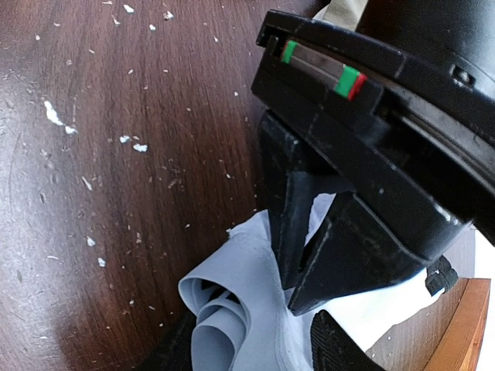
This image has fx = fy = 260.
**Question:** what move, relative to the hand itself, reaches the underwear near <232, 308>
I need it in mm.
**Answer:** left by 8 mm / up by 13 mm / back by 2 mm

